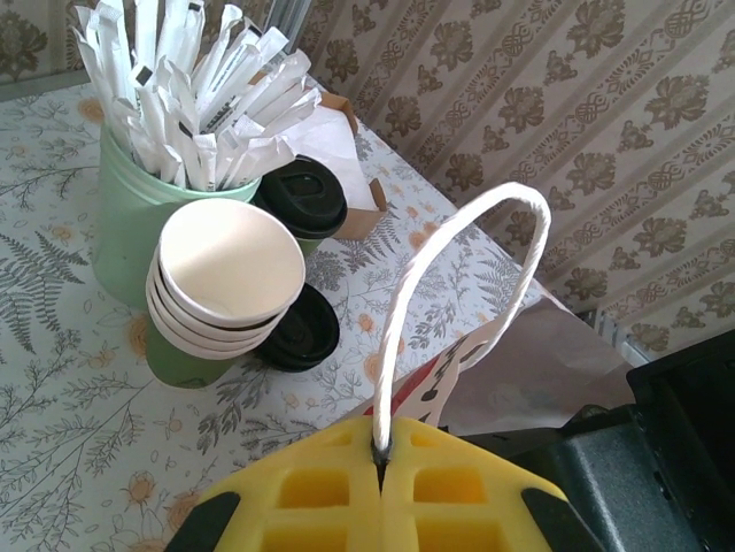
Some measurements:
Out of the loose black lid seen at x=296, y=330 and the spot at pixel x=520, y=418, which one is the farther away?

loose black lid seen at x=296, y=330

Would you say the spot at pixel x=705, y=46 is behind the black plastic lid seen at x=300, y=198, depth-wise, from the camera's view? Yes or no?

Yes.

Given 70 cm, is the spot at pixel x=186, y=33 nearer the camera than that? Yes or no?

Yes.

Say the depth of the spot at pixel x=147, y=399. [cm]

34.8

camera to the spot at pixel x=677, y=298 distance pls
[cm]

69.9

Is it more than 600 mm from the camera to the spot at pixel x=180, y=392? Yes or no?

No.

